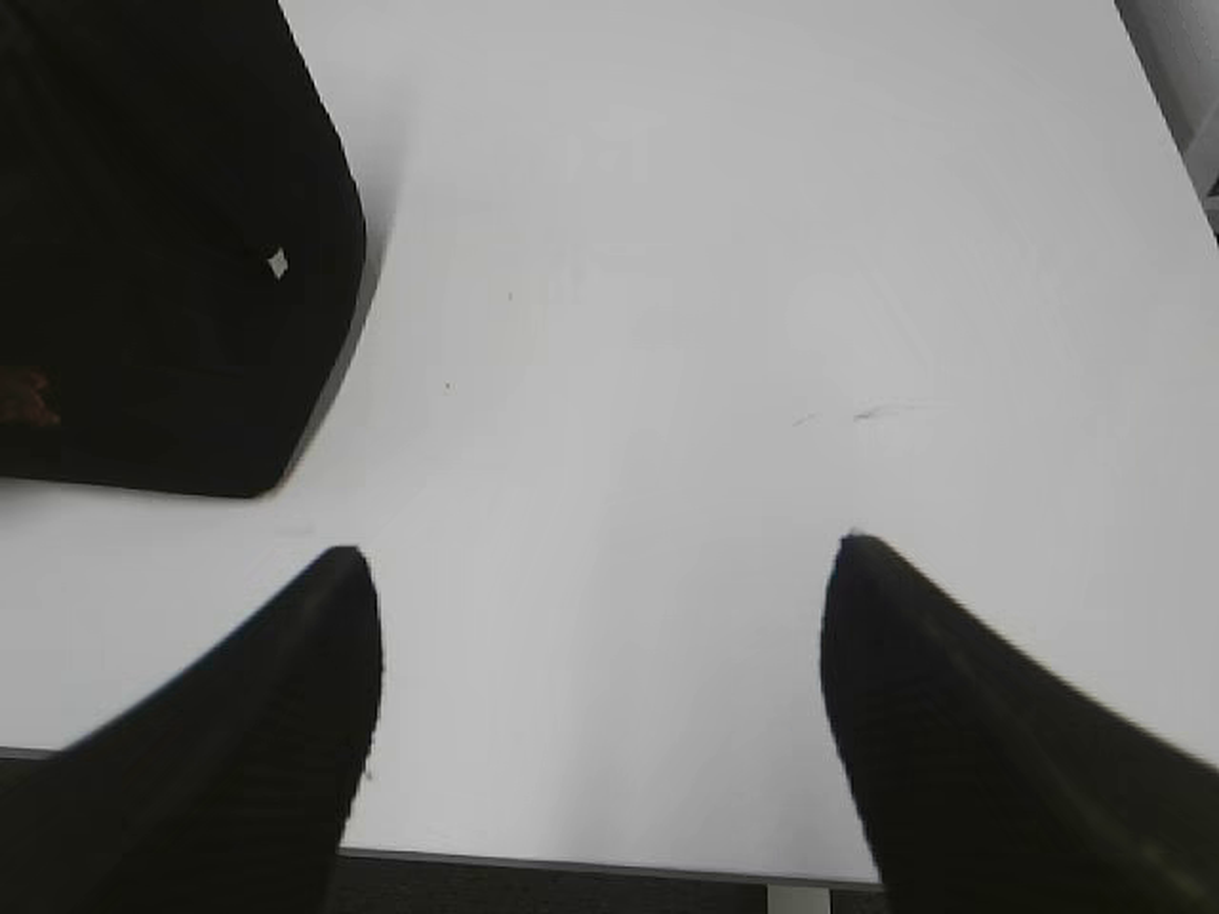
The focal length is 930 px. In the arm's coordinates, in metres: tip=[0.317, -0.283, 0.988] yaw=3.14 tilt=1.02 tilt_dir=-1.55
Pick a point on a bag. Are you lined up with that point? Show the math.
Bag: pixel (174, 229)
Going straight down, the gripper lands at: (623, 880)
Offset right in the picture ≈ -0.146 m
Offset up in the picture ≈ 0.190 m
Picture right, in the arm's axes = (cos(yaw), sin(yaw)) = (cos(3.14), sin(3.14)) = (-1.000, 0.002)
Picture up, in the arm's axes = (-sin(yaw), cos(yaw)) = (-0.002, -1.000)
Move = offset right · picture right + offset up · picture up = -0.146 · (-1.000, 0.002) + 0.190 · (-0.002, -1.000) = (0.146, -0.190) m
Target = tip + move = (0.317, -0.283) + (0.146, -0.190) = (0.463, -0.473) m
Distance to move = √(0.146² + (-0.190)²) = 0.240 m
Lined up (within 0.02 m)? 0.240 ≥ 0.02, so no
